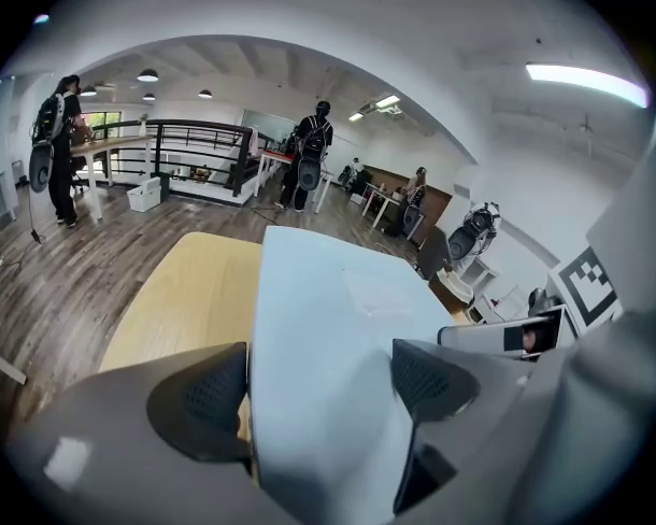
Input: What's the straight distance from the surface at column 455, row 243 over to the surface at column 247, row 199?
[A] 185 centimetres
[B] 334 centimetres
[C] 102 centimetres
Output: [B] 334 centimetres
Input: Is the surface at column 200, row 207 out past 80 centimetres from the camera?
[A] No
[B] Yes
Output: [B] Yes
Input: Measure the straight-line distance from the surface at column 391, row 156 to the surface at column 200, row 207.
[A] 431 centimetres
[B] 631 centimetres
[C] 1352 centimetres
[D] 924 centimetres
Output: [B] 631 centimetres
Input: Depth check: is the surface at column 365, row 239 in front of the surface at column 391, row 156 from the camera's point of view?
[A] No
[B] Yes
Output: [B] Yes
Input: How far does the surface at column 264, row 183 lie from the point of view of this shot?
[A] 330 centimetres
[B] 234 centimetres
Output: [A] 330 centimetres
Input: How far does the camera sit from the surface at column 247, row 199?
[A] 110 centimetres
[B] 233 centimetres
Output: [B] 233 centimetres
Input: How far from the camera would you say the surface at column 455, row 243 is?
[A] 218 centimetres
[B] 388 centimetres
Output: [A] 218 centimetres
